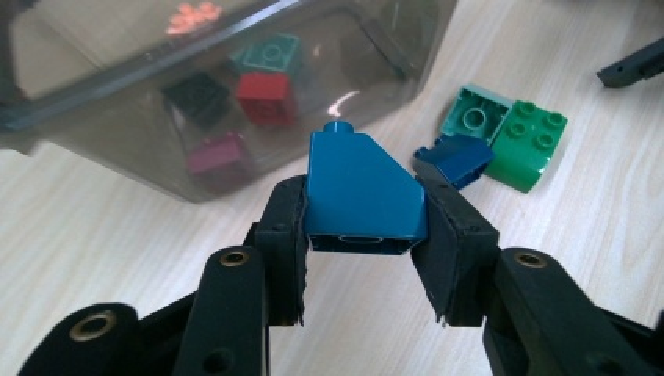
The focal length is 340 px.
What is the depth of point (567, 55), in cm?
24.5
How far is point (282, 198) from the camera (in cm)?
9.2
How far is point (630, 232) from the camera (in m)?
0.195
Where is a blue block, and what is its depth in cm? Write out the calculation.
Location: (360, 195)
Opposite edges: (307, 188), (423, 188)
Size in pixels = 423 − 307 = 116 px
Physical size ≈ 3.3 cm
Depth = focal length × physical size ÷ size in pixels = 340 × 3.3 ÷ 116 = 9.7 cm
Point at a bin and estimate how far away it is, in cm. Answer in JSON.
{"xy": [118, 149], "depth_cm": 14.7}
